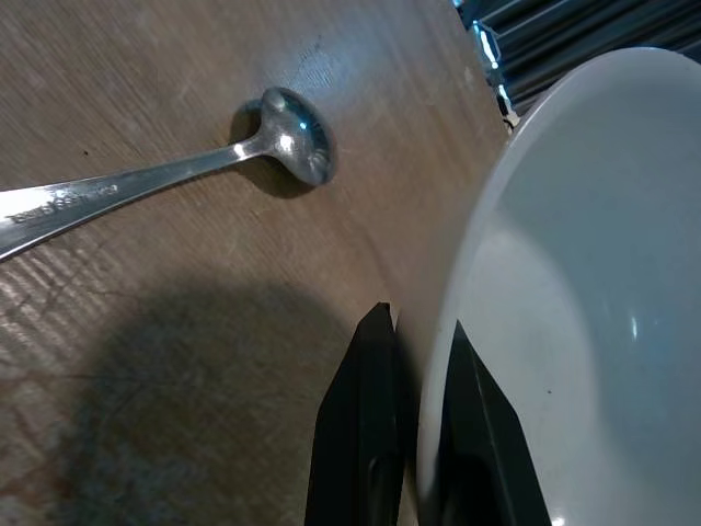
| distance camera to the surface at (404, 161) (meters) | 0.278 |
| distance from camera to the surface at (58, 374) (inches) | 3.8 |
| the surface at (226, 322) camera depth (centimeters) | 13.5 |
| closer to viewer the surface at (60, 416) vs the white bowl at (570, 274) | surface at (60, 416) |
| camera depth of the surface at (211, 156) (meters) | 0.144 |
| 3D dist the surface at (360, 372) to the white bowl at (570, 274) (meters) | 0.096 |
